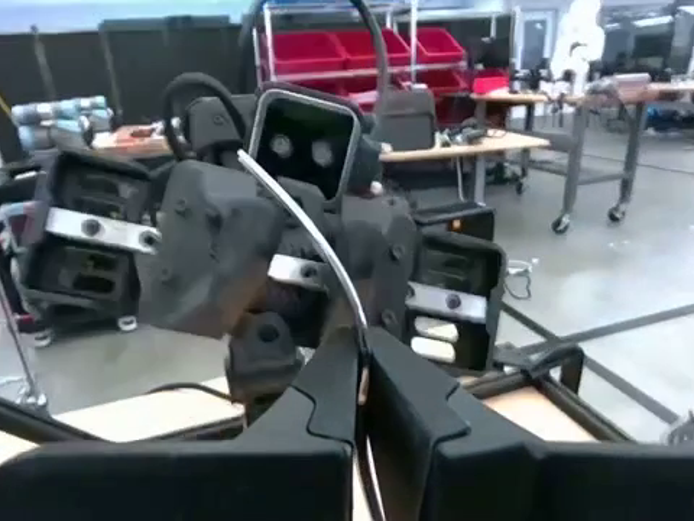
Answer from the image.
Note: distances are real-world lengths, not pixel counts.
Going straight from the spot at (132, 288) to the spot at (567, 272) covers 3.08m.
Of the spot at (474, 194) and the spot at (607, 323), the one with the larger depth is the spot at (474, 194).
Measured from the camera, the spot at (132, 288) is 0.17m away.
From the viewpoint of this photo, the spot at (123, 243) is 0.17m away.
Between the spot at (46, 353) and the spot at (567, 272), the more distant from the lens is the spot at (567, 272).
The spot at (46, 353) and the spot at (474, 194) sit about 2.82m from each other.
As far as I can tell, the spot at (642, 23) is 4.89m from the camera.
